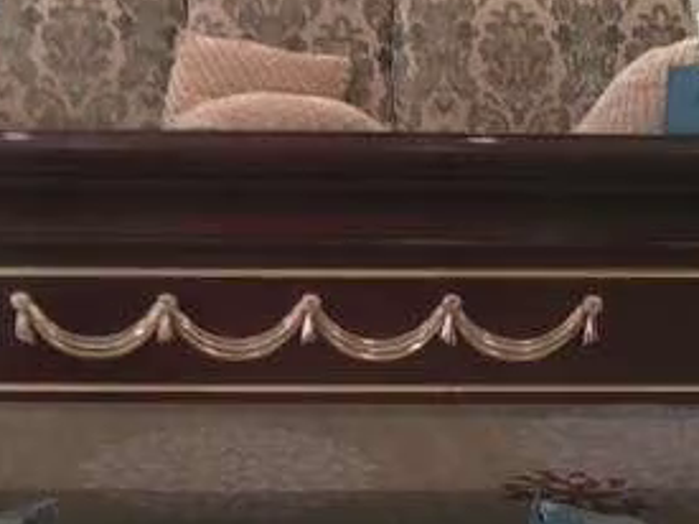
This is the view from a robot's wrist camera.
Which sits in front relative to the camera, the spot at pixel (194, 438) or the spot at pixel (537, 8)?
spot at pixel (194, 438)
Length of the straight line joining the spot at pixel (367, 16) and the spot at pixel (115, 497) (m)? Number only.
1.60
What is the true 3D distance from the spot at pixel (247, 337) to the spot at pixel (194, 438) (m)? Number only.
0.97
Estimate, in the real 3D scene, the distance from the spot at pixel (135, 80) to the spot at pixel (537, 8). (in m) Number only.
1.04
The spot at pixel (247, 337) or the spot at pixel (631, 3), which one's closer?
spot at pixel (247, 337)
